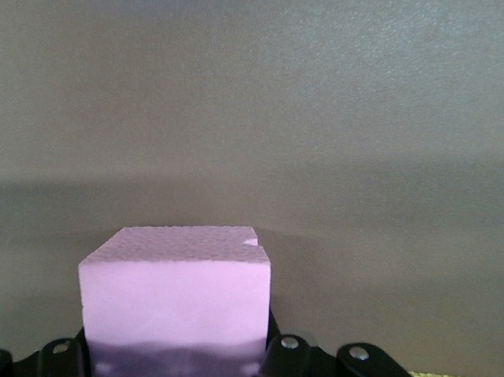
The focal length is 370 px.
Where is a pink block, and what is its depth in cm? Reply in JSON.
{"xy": [176, 295], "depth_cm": 10.9}
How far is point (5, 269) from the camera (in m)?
0.183
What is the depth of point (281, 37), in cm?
15.9
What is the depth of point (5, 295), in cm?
18.5
